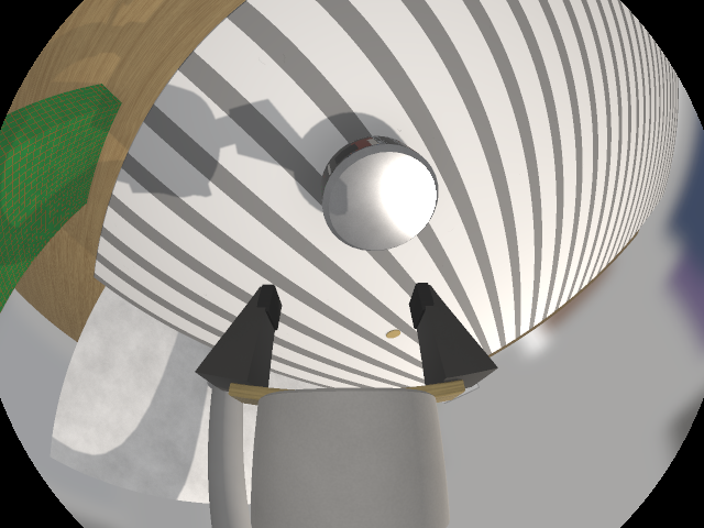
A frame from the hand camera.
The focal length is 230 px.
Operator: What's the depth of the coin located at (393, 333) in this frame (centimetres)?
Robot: about 34.1 centimetres
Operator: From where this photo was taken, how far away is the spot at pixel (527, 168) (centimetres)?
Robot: about 18.4 centimetres
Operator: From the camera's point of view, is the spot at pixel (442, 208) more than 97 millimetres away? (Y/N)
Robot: Y
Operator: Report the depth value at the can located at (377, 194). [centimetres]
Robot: about 14.8 centimetres
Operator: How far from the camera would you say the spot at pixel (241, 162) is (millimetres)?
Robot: about 148 millimetres
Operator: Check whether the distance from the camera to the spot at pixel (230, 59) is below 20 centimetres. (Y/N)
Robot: Y
